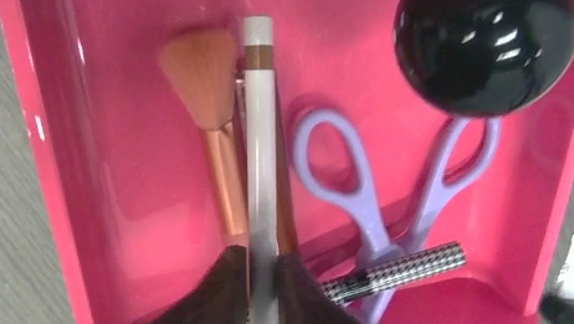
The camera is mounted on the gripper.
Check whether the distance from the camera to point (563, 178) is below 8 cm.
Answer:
nope
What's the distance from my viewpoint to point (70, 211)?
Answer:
14.3 cm
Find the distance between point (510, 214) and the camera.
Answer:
21.9 cm
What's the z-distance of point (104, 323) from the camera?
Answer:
16.7 cm
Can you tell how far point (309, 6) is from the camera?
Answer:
16.7 cm
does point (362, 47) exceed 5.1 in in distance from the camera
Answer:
yep
